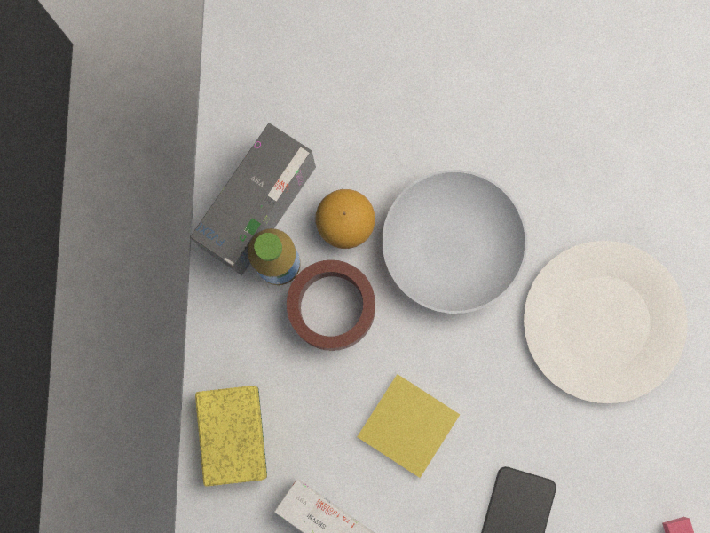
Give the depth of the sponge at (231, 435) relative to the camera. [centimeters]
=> Estimated at 143 centimetres.
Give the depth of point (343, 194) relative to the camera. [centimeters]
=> Estimated at 144 centimetres.
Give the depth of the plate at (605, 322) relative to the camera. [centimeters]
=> Estimated at 147 centimetres.
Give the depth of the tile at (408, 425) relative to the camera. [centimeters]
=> Estimated at 145 centimetres.
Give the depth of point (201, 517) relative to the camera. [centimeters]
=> Estimated at 145 centimetres.
